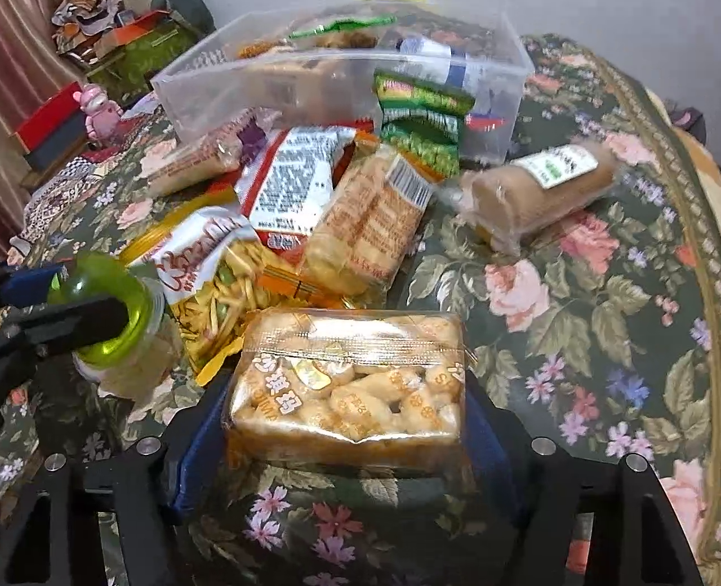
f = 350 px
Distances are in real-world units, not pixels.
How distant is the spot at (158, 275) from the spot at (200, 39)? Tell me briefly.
It's about 72.0 in.

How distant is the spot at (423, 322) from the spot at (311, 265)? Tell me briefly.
It's about 1.9 in.

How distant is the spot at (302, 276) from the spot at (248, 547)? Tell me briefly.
It's about 4.1 in.

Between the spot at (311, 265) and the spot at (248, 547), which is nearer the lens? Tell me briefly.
The spot at (248, 547) is nearer.

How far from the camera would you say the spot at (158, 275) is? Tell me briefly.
Somewhere near 5.1 in.

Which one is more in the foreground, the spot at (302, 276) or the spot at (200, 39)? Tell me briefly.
The spot at (302, 276) is closer to the camera.

